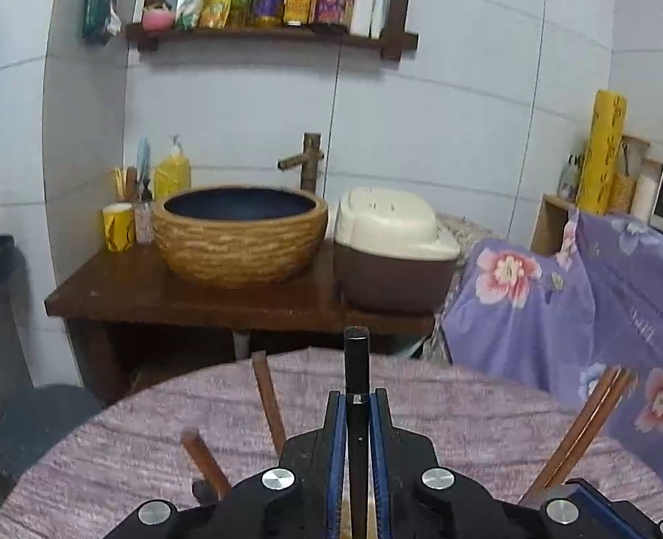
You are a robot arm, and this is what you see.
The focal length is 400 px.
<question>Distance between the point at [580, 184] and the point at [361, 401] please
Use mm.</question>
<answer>1143 mm</answer>
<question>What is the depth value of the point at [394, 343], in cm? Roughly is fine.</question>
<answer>78 cm</answer>
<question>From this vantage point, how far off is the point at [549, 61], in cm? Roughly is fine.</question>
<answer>98 cm</answer>
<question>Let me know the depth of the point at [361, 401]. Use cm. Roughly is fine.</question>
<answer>11 cm</answer>
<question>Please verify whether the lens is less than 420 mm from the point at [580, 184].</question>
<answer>no</answer>
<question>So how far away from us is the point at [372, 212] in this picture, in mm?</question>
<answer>671 mm</answer>
